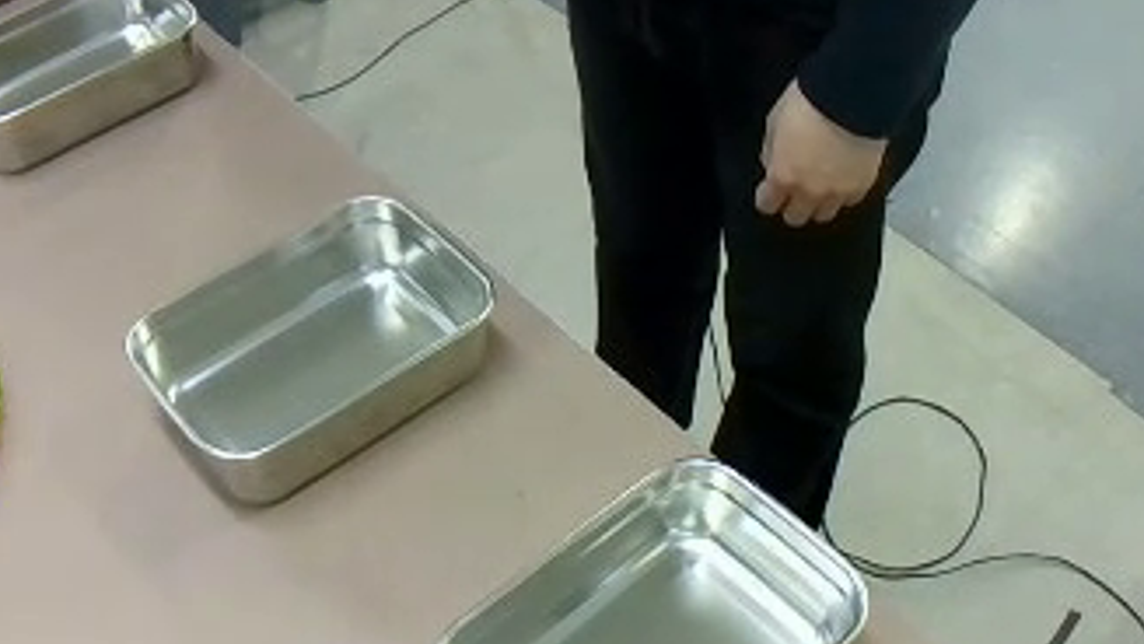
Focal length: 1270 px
camera depth of the container @ x=295, y=358	716 millimeters
width (the container @ x=295, y=358)	187 millimeters
